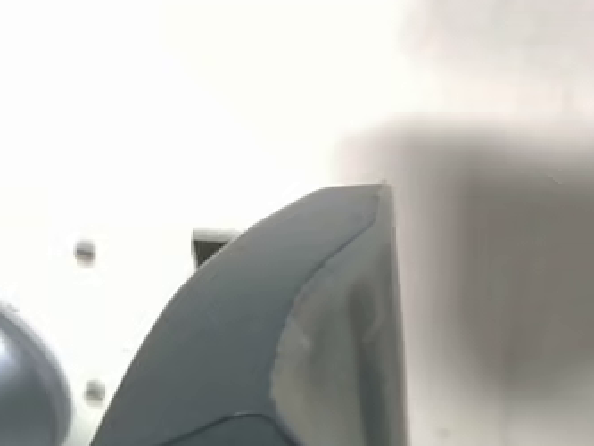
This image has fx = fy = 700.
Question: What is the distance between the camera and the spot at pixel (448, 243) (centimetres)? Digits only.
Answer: 22.3

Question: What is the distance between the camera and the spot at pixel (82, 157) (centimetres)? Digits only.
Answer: 23.9

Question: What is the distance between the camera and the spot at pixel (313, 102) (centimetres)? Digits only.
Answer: 21.2

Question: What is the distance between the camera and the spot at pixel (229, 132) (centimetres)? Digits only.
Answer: 22.3

